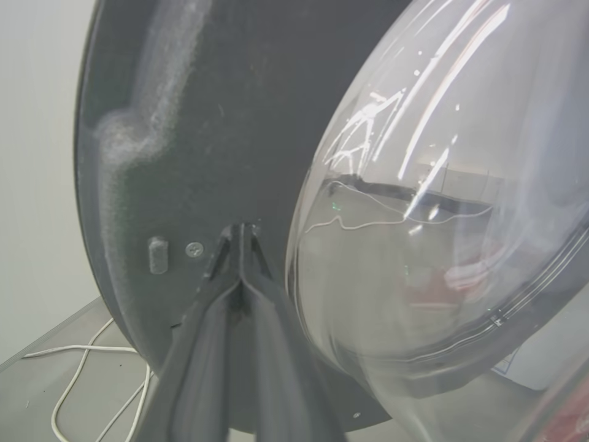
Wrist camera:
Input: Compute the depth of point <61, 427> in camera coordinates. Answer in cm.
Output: 53.3
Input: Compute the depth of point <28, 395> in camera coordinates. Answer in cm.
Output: 57.8
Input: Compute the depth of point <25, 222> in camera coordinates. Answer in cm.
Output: 47.2
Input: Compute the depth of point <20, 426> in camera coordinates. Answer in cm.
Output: 52.0
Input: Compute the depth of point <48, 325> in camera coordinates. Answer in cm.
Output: 59.7
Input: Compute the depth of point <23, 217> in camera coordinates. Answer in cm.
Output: 46.6
